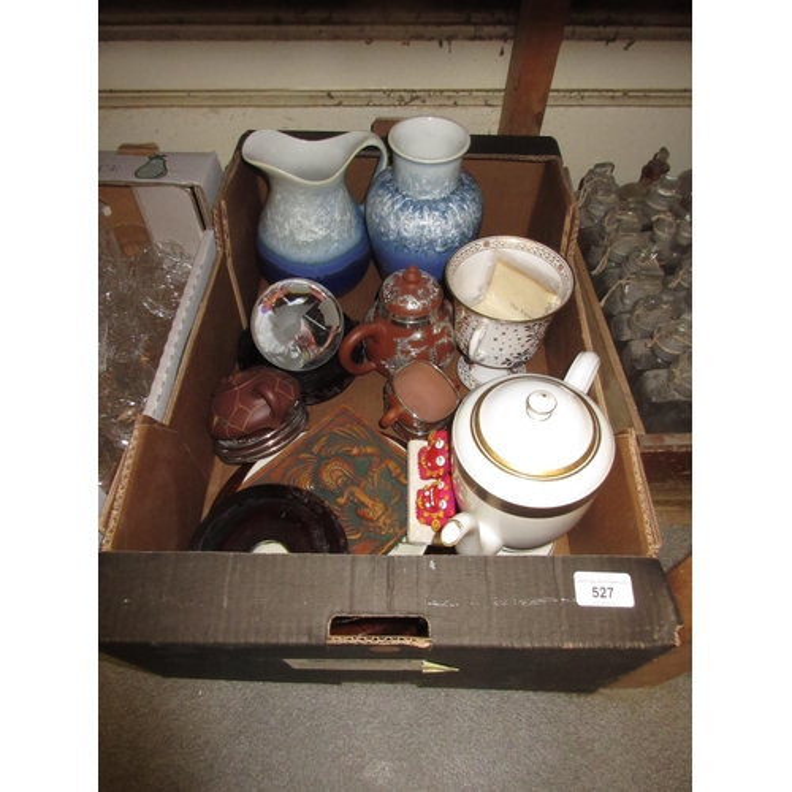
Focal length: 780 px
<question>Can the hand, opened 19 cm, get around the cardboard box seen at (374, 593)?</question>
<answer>No</answer>
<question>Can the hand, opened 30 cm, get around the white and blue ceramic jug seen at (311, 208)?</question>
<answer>Yes</answer>
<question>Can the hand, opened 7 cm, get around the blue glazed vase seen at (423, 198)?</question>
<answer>No</answer>
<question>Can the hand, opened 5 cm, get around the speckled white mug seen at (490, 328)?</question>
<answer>No</answer>
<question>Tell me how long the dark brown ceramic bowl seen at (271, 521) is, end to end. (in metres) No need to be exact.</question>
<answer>0.12 m</answer>
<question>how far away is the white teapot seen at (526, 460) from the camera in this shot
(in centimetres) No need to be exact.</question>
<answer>54 cm</answer>
